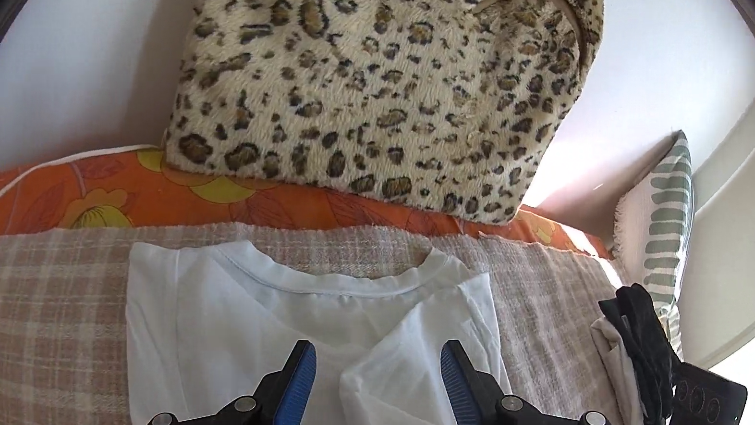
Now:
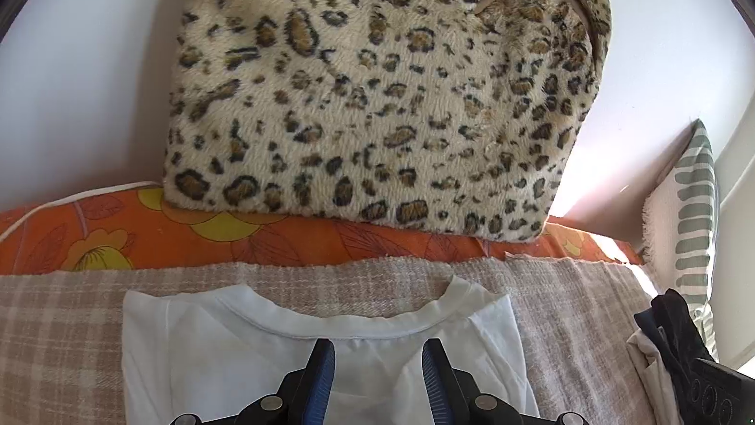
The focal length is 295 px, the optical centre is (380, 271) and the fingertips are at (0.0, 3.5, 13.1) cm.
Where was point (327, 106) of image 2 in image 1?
[329, 85]
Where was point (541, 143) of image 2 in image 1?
[521, 135]
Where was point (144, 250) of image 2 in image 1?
[144, 209]
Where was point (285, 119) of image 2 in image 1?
[289, 94]
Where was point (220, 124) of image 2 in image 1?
[229, 93]
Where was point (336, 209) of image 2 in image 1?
[329, 180]
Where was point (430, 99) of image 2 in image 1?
[423, 86]
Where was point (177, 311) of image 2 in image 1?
[187, 259]
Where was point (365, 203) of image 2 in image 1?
[355, 176]
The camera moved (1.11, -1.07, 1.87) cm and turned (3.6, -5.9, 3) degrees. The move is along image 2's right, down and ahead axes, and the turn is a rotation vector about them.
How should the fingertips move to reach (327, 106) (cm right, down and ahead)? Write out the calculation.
Same point in image 1: (329, 85)
Lens distortion: too large to triangulate
Depth ~ 17.2 cm
Right of the camera ~ -3.5 cm
Down from the camera ~ -10.9 cm
Offset = (right, down, depth) - fingertips = (-3.5, -10.9, 17.2) - (0.0, 3.5, 13.1) = (-3.5, -14.4, 4.1) cm
Would the fingertips close on that exact spot? no
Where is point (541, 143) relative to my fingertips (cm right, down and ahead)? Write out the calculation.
Same point in image 1: (521, 135)
Lens distortion: too large to triangulate
Depth ~ 22.5 cm
Right of the camera ~ 15.0 cm
Down from the camera ~ -11.9 cm
Offset = (right, down, depth) - fingertips = (15.0, -11.9, 22.5) - (0.0, 3.5, 13.1) = (15.0, -15.4, 9.4) cm
Would the fingertips close on that exact spot? no
